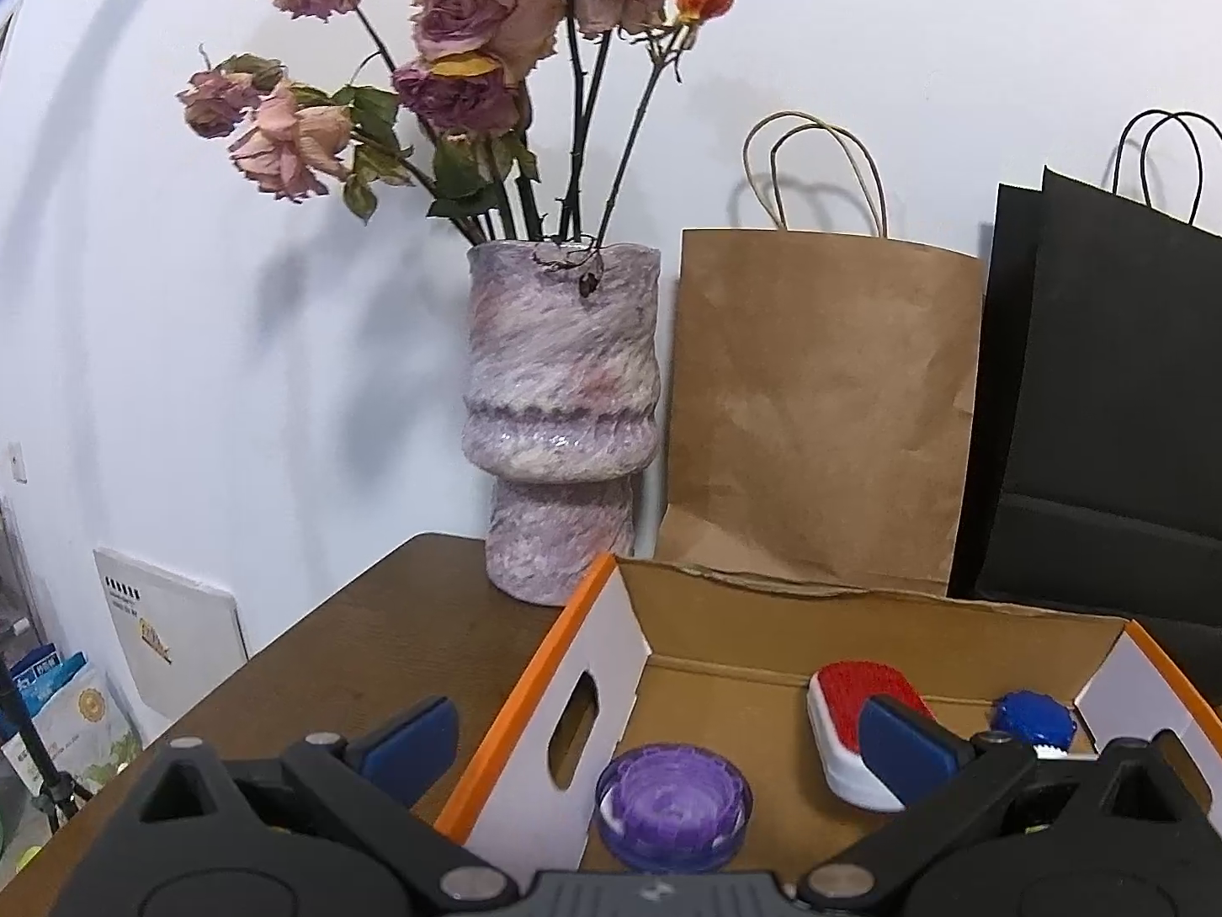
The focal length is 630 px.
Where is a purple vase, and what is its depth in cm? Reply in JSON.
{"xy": [562, 395], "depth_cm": 35.9}
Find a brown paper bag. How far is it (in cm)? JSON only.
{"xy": [824, 357], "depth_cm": 38.0}
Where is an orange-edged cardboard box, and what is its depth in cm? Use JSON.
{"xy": [656, 653], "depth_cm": 37.1}
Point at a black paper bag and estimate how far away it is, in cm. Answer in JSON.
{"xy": [1147, 372], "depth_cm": 28.9}
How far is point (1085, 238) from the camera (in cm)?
27.5
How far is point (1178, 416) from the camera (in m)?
0.290
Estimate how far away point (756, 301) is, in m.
0.390
